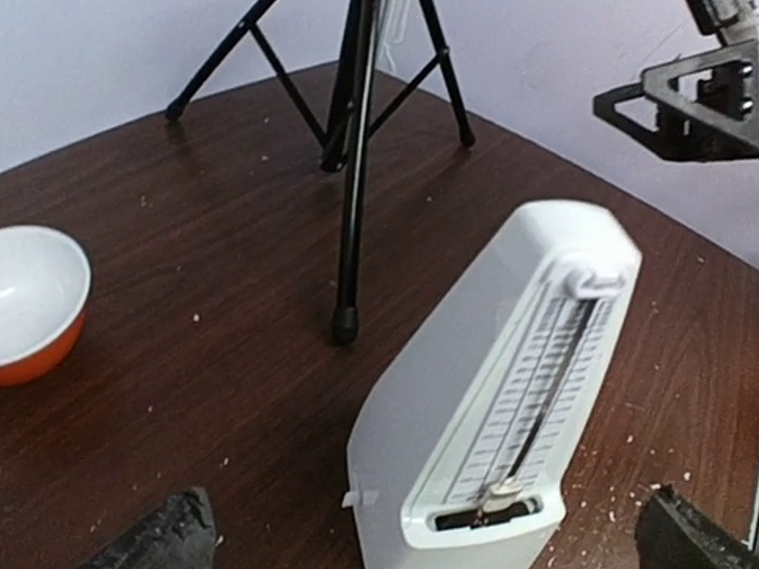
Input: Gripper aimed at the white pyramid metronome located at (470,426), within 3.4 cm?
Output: no
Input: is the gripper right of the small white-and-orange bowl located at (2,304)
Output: yes
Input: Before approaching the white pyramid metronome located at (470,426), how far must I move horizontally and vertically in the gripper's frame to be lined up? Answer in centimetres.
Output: In the end effector's frame, pointing the fingers straight at the white pyramid metronome located at (470,426) calls for a shift of 1.6 cm right and 4.5 cm down.
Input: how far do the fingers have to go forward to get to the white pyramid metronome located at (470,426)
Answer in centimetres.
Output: 7.8 cm from the fingertips.
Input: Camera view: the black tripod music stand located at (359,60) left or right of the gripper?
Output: Left.
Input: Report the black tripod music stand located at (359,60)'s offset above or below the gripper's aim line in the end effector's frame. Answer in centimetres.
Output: The up/down move of the end effector in its own frame that lines it up with the black tripod music stand located at (359,60) is 6.4 cm up.
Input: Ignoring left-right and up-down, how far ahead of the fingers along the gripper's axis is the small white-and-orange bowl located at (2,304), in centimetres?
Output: That'd be 16.8 cm.
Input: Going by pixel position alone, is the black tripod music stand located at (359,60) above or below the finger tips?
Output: In the camera image, the black tripod music stand located at (359,60) is above the finger tips.
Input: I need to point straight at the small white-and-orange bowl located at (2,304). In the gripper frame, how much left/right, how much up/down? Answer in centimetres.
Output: The sideways and vertical offset from the gripper's axis to the small white-and-orange bowl located at (2,304) is 28.0 cm left and 5.6 cm down.
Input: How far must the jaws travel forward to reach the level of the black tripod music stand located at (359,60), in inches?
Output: The black tripod music stand located at (359,60): 12.1 in.
